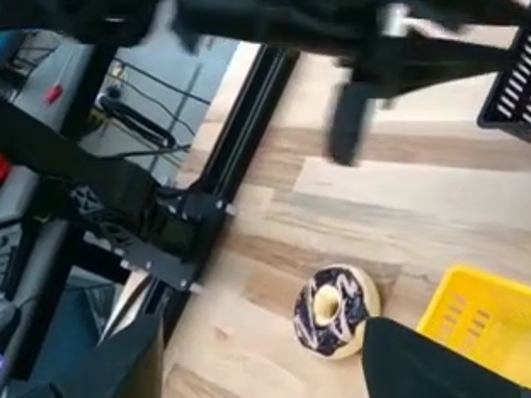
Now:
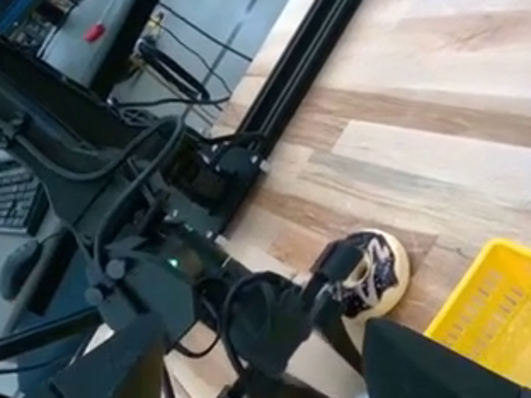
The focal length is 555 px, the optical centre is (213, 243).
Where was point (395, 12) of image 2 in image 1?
hidden
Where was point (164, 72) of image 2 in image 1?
[128, 122]
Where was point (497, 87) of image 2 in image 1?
[439, 114]
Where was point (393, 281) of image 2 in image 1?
[365, 314]
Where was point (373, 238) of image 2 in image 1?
[340, 274]
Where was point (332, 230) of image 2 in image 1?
[302, 268]
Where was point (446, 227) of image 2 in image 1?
[410, 255]
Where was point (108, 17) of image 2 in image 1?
[64, 78]
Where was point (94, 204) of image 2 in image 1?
moved
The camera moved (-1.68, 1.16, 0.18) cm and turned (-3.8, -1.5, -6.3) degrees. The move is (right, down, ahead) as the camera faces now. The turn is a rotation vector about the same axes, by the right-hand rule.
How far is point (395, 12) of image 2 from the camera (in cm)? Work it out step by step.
Match in image 1: hidden, so can't triangulate
Estimated depth ≈ 63.9 cm
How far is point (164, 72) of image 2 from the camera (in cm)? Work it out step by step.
Match in image 1: (128, 122)
Lens distortion: small
Without the rotation = (128, 122) rotated by (3.8, 1.5, 6.3) degrees = (157, 75)
Parallax in x = 157 − 164 = -7 px, too small to triangulate
Estimated depth ≈ 157.4 cm
